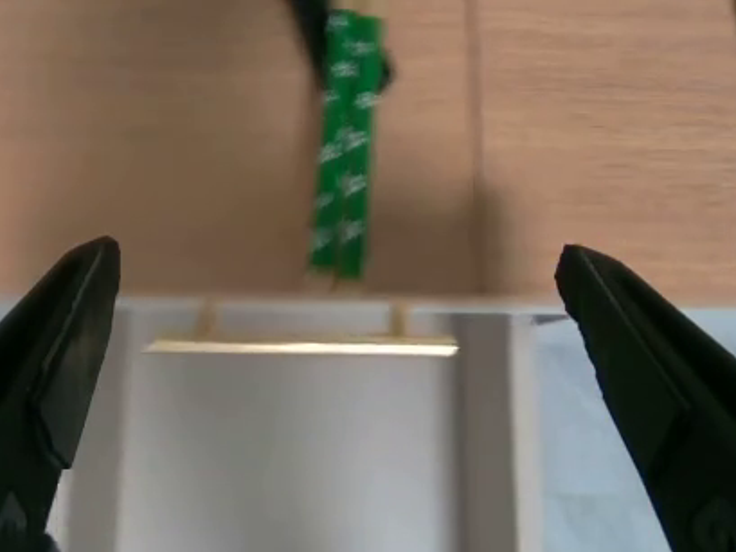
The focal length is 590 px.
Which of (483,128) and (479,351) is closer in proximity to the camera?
(483,128)

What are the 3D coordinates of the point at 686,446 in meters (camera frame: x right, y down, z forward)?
(0.047, 0.026, 0.094)

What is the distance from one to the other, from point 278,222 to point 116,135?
62mm

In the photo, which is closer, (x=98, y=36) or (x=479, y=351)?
(x=98, y=36)

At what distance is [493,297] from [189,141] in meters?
0.113

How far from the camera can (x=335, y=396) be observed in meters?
0.588

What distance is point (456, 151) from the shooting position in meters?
0.203

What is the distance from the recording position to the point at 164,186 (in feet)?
0.614

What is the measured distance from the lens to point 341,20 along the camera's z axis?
0.189 meters

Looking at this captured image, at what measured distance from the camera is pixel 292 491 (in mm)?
571

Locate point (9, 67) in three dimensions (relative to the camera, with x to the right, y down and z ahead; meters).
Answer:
(-0.122, -0.071, 0.186)

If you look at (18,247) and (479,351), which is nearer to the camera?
(18,247)

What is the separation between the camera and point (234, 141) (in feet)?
0.633

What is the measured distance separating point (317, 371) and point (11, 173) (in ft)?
1.421

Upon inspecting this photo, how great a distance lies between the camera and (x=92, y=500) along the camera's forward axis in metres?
0.454

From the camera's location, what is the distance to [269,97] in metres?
0.196

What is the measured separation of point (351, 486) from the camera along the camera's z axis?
0.579 m

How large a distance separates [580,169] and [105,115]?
0.161 m

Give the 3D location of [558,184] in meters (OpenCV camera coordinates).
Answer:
(0.063, -0.031, 0.206)

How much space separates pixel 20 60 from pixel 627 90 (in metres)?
0.209

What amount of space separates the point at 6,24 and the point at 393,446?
0.499m
